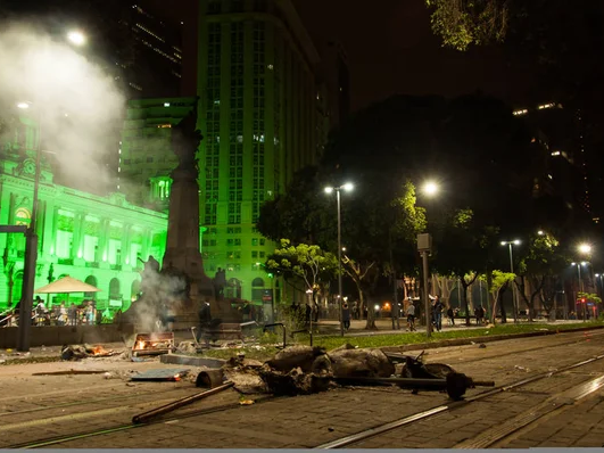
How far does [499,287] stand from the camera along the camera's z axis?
4134cm

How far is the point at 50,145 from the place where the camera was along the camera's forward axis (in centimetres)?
2578

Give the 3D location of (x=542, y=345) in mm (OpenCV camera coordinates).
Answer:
(8485, 4203, 18497)

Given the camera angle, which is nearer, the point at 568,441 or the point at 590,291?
the point at 568,441

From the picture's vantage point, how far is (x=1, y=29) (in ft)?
41.4

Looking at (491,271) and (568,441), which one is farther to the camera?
(491,271)

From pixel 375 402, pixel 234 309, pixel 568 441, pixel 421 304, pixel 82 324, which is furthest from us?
pixel 421 304

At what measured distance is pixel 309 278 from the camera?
41372mm

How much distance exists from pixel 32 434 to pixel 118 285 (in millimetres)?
75937

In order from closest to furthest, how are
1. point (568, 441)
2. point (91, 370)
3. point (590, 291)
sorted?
1. point (568, 441)
2. point (91, 370)
3. point (590, 291)

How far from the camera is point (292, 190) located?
127 ft

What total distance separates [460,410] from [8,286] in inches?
2327

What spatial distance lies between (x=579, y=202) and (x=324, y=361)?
4584cm

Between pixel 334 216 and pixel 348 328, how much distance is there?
21.8ft

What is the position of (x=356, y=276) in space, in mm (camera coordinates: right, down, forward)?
(3405, 3082, 32863)

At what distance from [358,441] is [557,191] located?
156ft

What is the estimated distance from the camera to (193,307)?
80.8ft

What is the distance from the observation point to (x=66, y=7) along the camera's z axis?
12066 mm

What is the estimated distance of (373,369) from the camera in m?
8.82

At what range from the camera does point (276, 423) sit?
5770mm

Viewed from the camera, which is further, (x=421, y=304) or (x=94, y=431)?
(x=421, y=304)

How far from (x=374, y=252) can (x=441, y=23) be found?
79.4ft

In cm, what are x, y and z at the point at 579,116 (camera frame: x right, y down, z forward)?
(607, -240, 1142)
